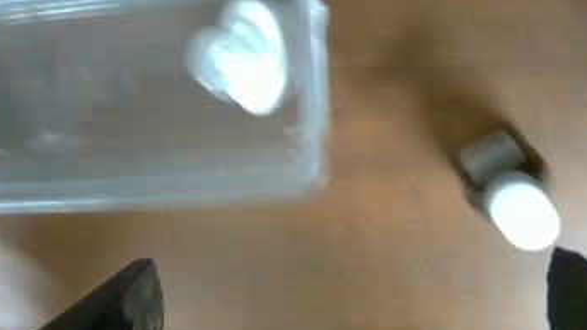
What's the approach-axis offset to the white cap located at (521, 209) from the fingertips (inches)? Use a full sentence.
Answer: For the fingertips to be even with the white cap located at (521, 209), the arm must advance 6.4 in.
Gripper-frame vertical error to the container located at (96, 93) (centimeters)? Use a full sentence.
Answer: The up/down offset of the container located at (96, 93) from the tool axis, in gripper coordinates, is 11.3 cm down.
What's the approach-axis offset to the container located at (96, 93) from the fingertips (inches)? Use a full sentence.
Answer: For the fingertips to be even with the container located at (96, 93), the arm must advance 12.5 in.
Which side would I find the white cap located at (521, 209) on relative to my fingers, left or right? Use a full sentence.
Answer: With respect to the fingers, the white cap located at (521, 209) is located on the right.
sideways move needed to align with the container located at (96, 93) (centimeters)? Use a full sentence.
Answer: The horizontal offset in the image from the tool tip to the container located at (96, 93) is 18.7 cm left.
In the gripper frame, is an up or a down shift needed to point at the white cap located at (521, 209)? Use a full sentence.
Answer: In the gripper's own frame, pointing straight at the white cap located at (521, 209) requires the gripper to move down.
